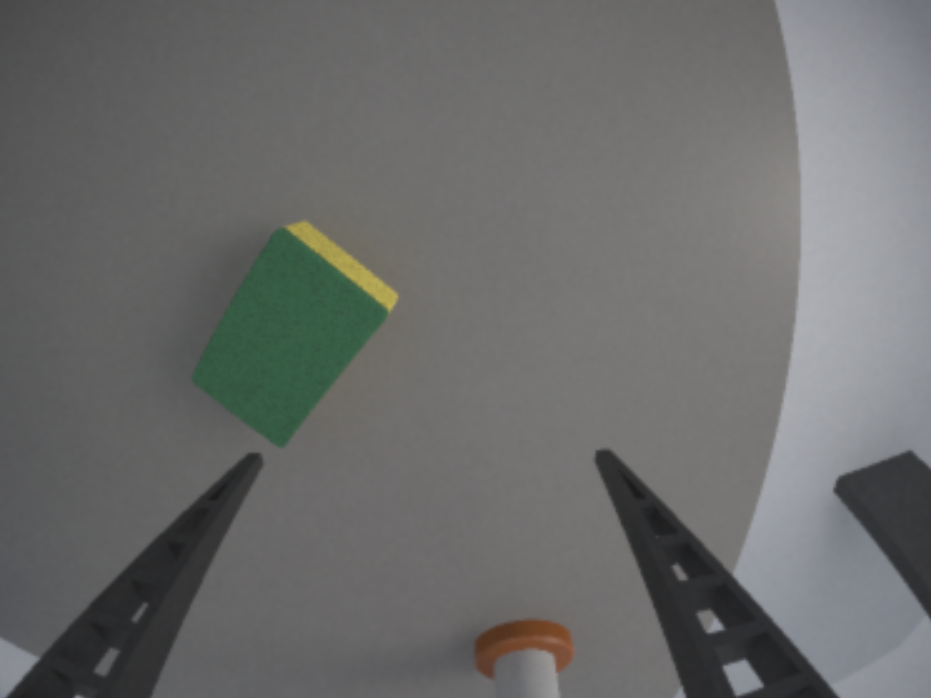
Prompt: How much lateral travel brings the tool tip in line with the sponge @ column 291, row 331? [cm] Round it. Answer in JSON. Positive means left.
Response: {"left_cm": 6}

Prompt: If I wanted my jaws lined up with pixel column 36, row 411, how far would I slide sideways? [cm] Round it. Answer in JSON. Use signs: + is left.
Response: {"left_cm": 34}

Prompt: Question for the scene: gripper goes 5 cm ahead in its facing direction — is the sponge @ column 291, row 331 still beyond it? Answer in JSON.
Response: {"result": true}

Prompt: Which way should I jog the tool to line it up with pixel column 511, row 601, left or right? Answer in JSON.
Response: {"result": "right"}

